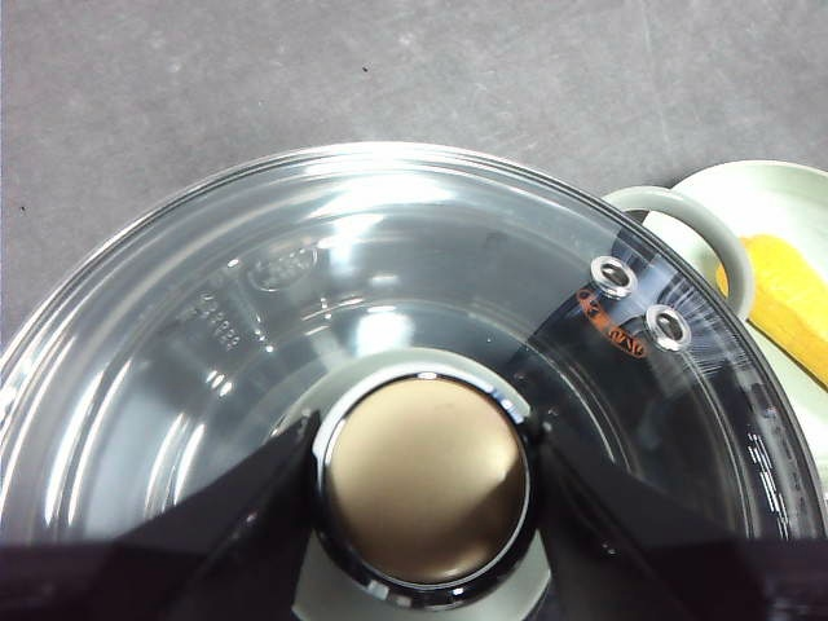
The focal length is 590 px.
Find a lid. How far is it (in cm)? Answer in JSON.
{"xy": [303, 264], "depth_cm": 18.7}
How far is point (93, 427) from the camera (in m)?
0.169
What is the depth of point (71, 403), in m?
0.165
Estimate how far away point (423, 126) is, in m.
0.391
